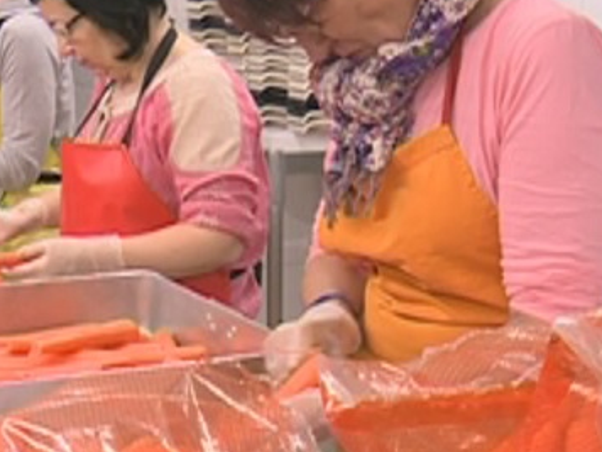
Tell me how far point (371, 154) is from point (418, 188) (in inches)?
2.9

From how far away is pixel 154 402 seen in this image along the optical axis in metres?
1.45

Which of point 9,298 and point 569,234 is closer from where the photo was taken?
point 569,234

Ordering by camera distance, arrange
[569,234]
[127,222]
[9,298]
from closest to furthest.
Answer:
[569,234], [9,298], [127,222]

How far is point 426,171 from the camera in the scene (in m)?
1.80

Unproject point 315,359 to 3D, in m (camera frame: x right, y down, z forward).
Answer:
(0.01, 0.14, 1.59)

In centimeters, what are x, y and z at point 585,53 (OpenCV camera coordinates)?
(31, -19, 167)

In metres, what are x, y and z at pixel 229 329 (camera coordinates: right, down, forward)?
(-0.09, 0.14, 2.02)

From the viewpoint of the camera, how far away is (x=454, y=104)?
69.9 inches

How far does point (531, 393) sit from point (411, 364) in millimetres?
207

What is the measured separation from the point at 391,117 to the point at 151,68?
0.77m

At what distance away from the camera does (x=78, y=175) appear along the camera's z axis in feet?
8.18

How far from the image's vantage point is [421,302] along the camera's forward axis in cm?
187

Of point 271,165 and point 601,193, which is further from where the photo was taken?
point 271,165

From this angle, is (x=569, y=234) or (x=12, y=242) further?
(x=12, y=242)

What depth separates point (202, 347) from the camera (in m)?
1.97

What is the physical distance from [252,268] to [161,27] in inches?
16.8

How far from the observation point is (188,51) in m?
2.50

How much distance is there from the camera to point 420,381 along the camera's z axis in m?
1.27

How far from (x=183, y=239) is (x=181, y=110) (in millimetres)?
210

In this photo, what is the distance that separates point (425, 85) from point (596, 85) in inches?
8.6

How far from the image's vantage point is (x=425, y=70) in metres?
1.77

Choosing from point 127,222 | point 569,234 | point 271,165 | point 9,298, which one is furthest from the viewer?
point 271,165
